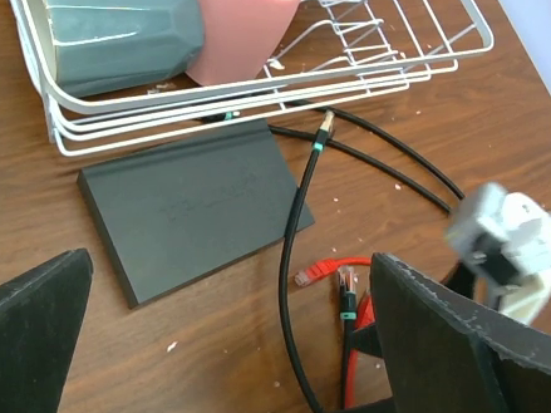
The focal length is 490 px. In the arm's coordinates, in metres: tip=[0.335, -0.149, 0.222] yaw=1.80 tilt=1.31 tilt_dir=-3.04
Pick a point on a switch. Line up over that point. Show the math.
Switch: at (191, 207)
Where the gripper would land: (106, 342)
Offset right in the picture ≈ 0.045 m
Offset up in the picture ≈ 0.092 m
Picture right, in the arm's axes = (cos(yaw), sin(yaw)) = (cos(1.80), sin(1.80)) = (-0.227, 0.974)
Picture up, in the arm's axes = (-sin(yaw), cos(yaw)) = (-0.974, -0.227)
Move = offset right × picture right + offset up × picture up = 0.045 × (-0.227, 0.974) + 0.092 × (-0.974, -0.227) = (-0.100, 0.023) m
Goal = tip + move = (0.335, -0.149) + (-0.100, 0.023) = (0.235, -0.126) m
Length of the move = √((-0.100)² + 0.023²) = 0.103 m
Lined up before the move (within 0.02 m)? 0.103 ≥ 0.02, so no
